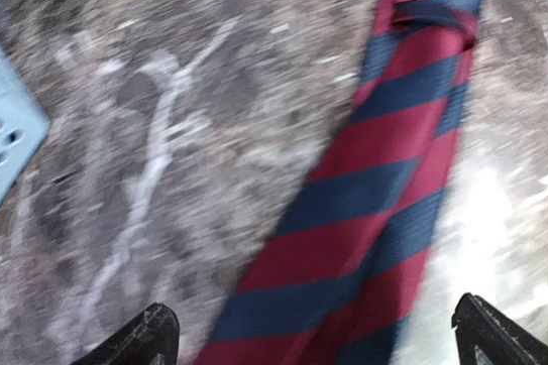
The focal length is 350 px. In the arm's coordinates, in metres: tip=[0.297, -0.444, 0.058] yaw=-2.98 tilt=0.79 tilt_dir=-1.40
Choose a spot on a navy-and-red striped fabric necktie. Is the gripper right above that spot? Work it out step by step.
Navy-and-red striped fabric necktie: at (319, 310)
Where the gripper would land: (318, 311)
Gap right in the image ≈ 0.000 m
Gap up in the image ≈ 0.000 m
Image right, in the arm's axes = (cos(yaw), sin(yaw)) = (cos(-2.98), sin(-2.98)) = (-0.987, -0.161)
Image up, in the arm's axes = (-sin(yaw), cos(yaw)) = (0.161, -0.987)
Move = gap right · image right + gap up · image up = 0.000 · (-0.987, -0.161) + 0.000 · (0.161, -0.987) = (0.000, 0.000) m
Target = tip + move = (0.297, -0.444) + (0.000, 0.000) = (0.297, -0.444) m
Length of the move = √(0.000² + 0.000²) = 0.000 m
Lined up (within 0.02 m)? 0.000 < 0.02, so yes
